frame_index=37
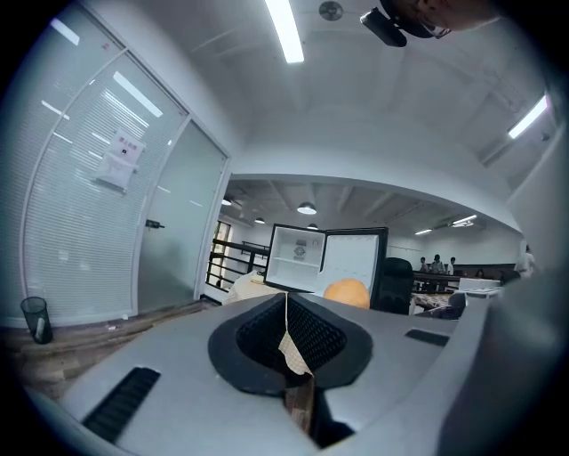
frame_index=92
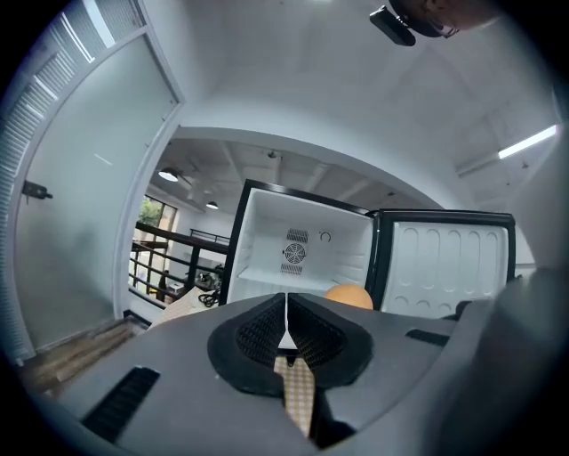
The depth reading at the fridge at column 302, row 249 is 55 cm.
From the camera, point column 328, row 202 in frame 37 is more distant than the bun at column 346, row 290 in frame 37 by 374 cm.
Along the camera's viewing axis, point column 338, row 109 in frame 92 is 138 cm out.
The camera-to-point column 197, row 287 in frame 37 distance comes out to 174 cm.
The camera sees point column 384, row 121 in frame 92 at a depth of 147 cm.
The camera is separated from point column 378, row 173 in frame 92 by 141 cm.
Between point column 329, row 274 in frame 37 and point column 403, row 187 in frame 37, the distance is 181 cm.
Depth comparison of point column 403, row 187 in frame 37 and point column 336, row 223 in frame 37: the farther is point column 336, row 223 in frame 37.
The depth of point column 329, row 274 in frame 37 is 77 cm.
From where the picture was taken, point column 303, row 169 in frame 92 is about 285 cm away.
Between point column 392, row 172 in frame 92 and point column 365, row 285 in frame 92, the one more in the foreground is point column 365, row 285 in frame 92.
